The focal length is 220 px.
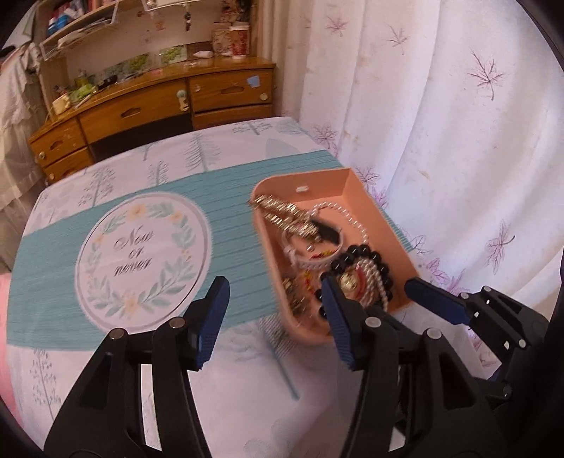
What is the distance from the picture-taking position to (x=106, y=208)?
0.842 ft

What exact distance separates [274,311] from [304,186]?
0.15 meters

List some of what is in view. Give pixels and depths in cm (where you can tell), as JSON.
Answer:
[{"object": "white tree-print tablecloth", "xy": [229, 387], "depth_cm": 13.8}, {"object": "black bead bracelet", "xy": [370, 255]}, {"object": "white bangle", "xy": [313, 262]}, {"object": "pearl necklace", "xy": [351, 220]}, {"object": "gold chain", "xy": [285, 211]}, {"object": "teal placemat", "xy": [140, 246], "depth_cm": 22.0}]

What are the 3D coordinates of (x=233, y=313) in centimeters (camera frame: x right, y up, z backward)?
(-4.0, -8.2, -18.3)

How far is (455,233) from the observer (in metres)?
0.27

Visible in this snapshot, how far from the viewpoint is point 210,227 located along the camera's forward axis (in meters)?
0.24

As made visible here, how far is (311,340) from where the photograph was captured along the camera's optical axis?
0.452 ft

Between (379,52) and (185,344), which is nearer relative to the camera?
(185,344)

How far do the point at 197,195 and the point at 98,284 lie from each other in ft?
0.58

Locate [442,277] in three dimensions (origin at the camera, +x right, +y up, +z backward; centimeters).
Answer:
(31.6, -10.4, -31.6)

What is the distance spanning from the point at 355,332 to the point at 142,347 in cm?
7.9

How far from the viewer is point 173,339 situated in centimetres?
6.2

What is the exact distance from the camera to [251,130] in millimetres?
402

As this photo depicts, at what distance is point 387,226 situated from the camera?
20.1 cm

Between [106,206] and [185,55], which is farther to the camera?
[185,55]

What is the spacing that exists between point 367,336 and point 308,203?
0.21 meters

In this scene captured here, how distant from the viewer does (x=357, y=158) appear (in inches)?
18.67

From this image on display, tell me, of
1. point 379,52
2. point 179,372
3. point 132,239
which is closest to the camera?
point 179,372
